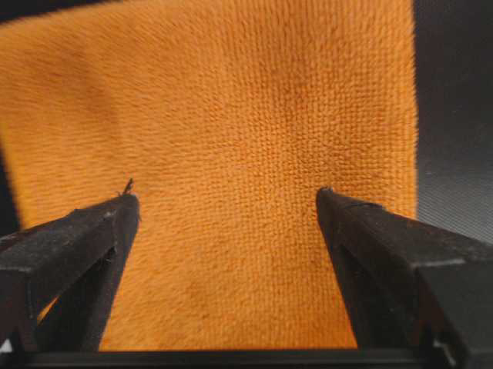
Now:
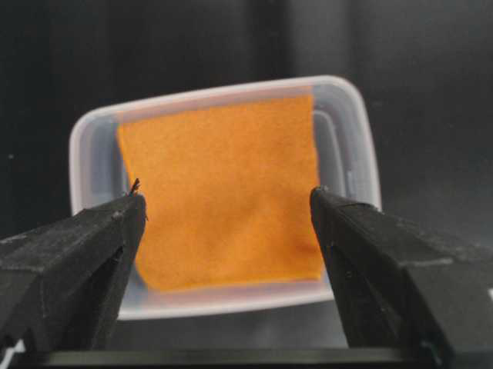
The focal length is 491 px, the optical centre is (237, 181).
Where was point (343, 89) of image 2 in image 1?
out of view
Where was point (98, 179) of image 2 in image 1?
out of view
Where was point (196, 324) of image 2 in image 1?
out of view
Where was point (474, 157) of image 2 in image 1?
out of view
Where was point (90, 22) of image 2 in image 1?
out of view
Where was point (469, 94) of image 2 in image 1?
out of view
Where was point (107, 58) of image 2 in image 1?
out of view
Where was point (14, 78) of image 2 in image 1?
out of view
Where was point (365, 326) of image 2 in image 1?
on the gripper
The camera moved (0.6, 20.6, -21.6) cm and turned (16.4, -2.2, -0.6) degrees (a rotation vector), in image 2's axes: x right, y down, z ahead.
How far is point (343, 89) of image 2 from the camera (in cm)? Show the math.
In image 1: out of view, so can't triangulate
Depth ≈ 34.4 cm
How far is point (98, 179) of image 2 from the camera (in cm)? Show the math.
In image 1: out of view, so can't triangulate
Depth ≈ 37.4 cm
